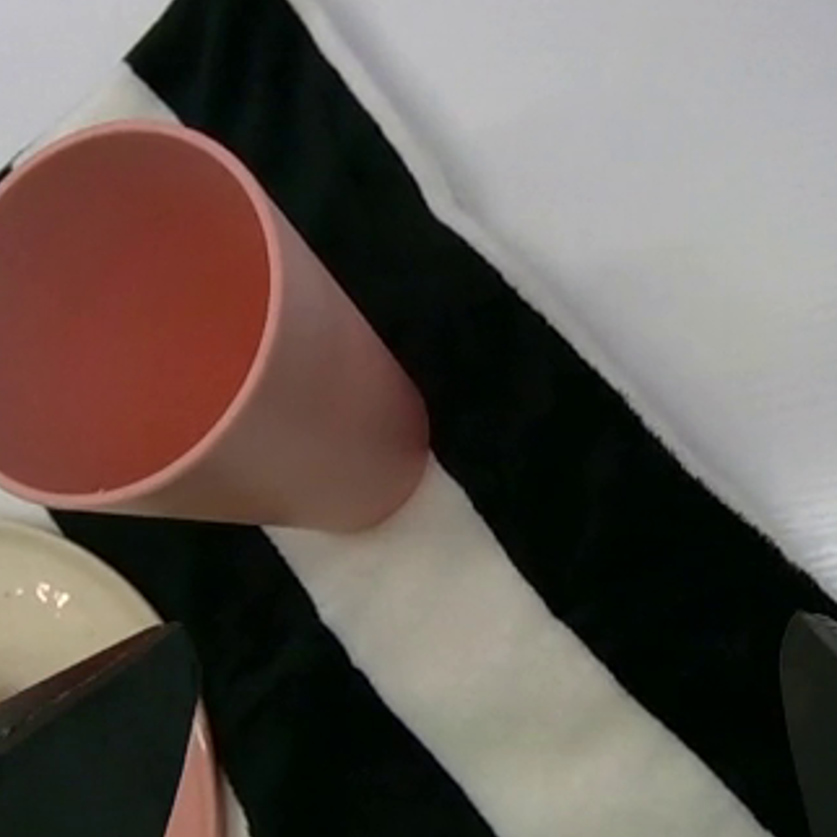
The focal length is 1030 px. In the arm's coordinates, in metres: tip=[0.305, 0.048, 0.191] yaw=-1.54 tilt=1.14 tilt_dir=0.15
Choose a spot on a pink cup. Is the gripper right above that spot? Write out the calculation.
Pink cup: at (149, 354)
Where the gripper would land: (651, 705)
Error right in the picture ≈ -0.122 m
Error up in the picture ≈ 0.094 m
Picture right, in the arm's axes = (cos(yaw), sin(yaw)) = (cos(-1.54), sin(-1.54)) = (0.031, -1.000)
Picture up, in the arm's axes = (-sin(yaw), cos(yaw)) = (1.000, 0.031)
Move = error right × picture right + error up × picture up = -0.122 × (0.031, -1.000) + 0.094 × (1.000, 0.031) = (0.090, 0.125) m
Target = tip + move = (0.305, 0.048) + (0.090, 0.125) = (0.395, 0.173) m
Distance to move = √(0.090² + 0.125²) = 0.154 m
Lined up (within 0.02 m)? 0.154 ≥ 0.02, so no
